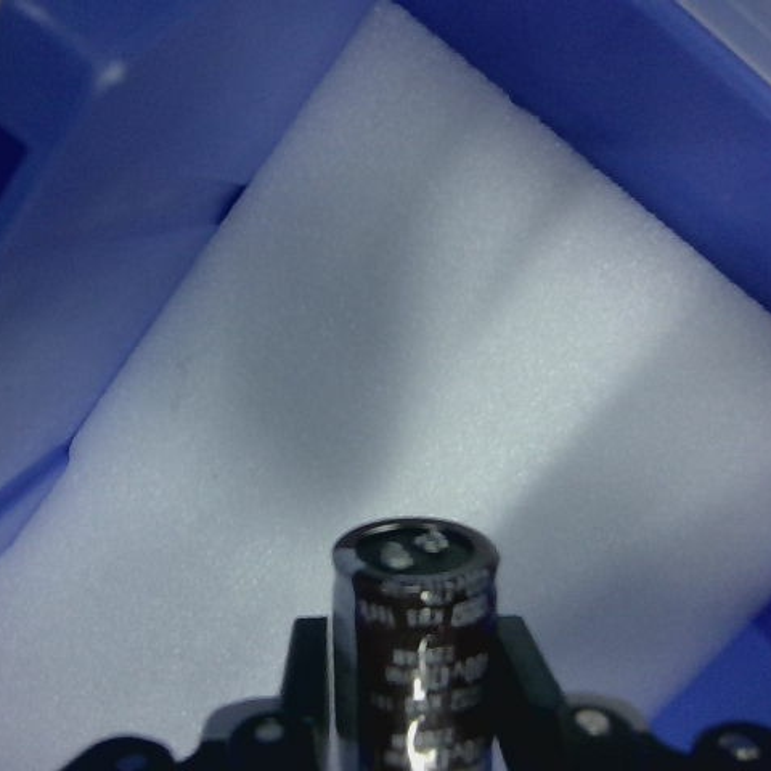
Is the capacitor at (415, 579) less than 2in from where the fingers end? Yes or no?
yes
